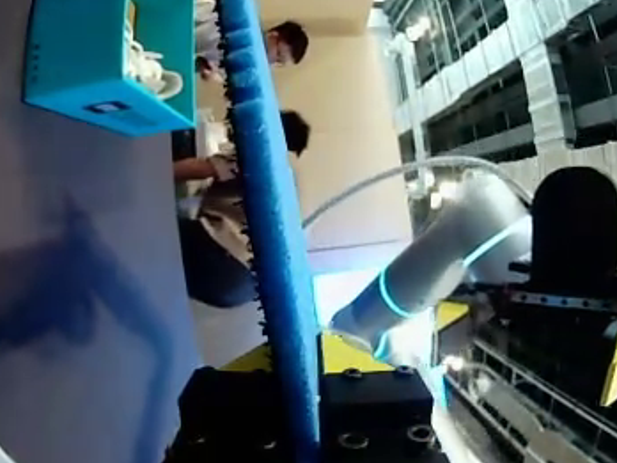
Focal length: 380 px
Query: What is the true 3D distance from the point at (153, 371) to the point at (75, 249) (meters)? Round it. Reply in plain English.
Result: About 0.4 meters apart.
Query: What's the spatial distance between the point at (550, 460) and the point at (555, 0) (meters)? Round it. Reply in plain English.
Result: They're about 6.9 meters apart.
Query: What is the direct line distance between the point at (483, 371) and the point at (272, 224) (meters)? Round it. Reply in plain English.
Result: The distance is about 7.6 meters.
Query: camera distance: the point at (555, 0) less than the point at (153, 371)? Reply YES or NO.
Result: NO.
Query: What's the depth to the point at (483, 371) (meters)? Round it. Reply in plain English.
Result: 6.3 meters.
